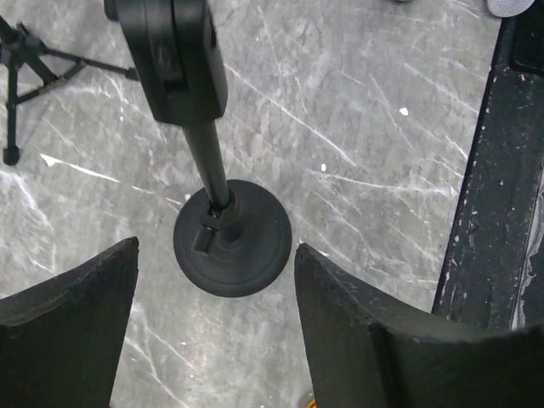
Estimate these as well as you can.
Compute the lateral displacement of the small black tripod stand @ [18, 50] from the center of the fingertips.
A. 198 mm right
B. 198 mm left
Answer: B
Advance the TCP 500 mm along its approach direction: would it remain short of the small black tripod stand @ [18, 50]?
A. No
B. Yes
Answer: A
